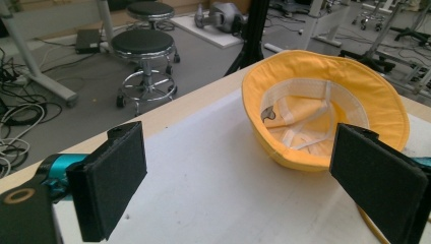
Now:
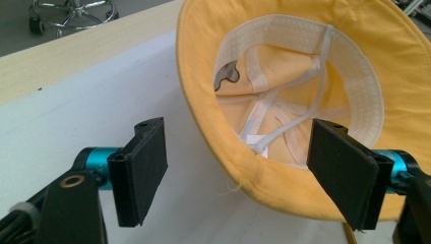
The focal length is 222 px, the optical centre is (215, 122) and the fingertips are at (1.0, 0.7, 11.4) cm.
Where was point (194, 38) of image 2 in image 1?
[249, 93]
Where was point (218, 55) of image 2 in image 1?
[261, 102]
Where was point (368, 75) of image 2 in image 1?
[358, 107]
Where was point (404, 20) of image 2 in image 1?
[372, 73]
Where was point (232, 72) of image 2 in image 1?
[270, 113]
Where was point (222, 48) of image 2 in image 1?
[263, 99]
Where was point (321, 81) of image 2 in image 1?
[331, 115]
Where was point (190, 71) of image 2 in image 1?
[249, 108]
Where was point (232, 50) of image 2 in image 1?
[269, 100]
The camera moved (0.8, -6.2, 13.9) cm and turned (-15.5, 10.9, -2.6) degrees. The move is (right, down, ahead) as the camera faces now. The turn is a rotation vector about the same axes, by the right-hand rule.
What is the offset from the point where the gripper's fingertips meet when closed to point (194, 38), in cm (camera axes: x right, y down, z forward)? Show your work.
Same point in image 1: (249, 93)
Lens distortion: small
Corrected for the turn = (249, 93) rotated by (15.5, -10.9, 2.6) degrees = (210, 29)
Shift in x = 210 − 194 = 16 px
Pixels from centre = 210 − 215 = -5 px
Depth = (focal length × move right − pixels from centre × move ahead) / shift = (222 × 0.8 − (-5) × 13.9) / 16 = (177.6 − (-69.5)) / 16 = 247.1 / 16 = 15.4 cm
Right of the camera = (x − centre x) × depth / focal length = (194 − 215) × 15.4 / 222 = -1.5 cm
Down from the camera = (y − centre y) × depth / focal length = (38 − 122) × 15.4 / 222 = -5.8 cm
Offset = (right, down, depth) − fingertips = (-1.5, -5.8, 15.4) − (1.0, 0.7, 11.4) = (-2.5, -6.5, 4.0) cm
Between the fingers? no
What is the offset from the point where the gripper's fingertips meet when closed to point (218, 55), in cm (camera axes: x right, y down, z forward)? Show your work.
Same point in image 1: (261, 102)
Lens distortion: small
Corrected for the turn = (261, 102) rotated by (15.5, -10.9, 2.6) degrees = (222, 41)
Shift in y = 41 − 55 = -14 px
Pixels from centre = 41 − 122 = -81 px
Depth = (focal length × move down − pixels from centre × move ahead) / shift = (222 × (-6.2) − (-81) × 13.9) / (-14) = (-1376.4 − (-1125.9)) / (-14) = -250.5 / (-14) = 17.9 cm
Right of the camera = (x − centre x) × depth / focal length = (218 − 215) × 17.9 / 222 = 0.2 cm
Down from the camera = (y − centre y) × depth / focal length = (55 − 122) × 17.9 / 222 = -5.4 cm
Offset = (right, down, depth) − fingertips = (0.2, -5.4, 17.9) − (1.0, 0.7, 11.4) = (-0.8, -6.1, 6.5) cm
Between the fingers? no
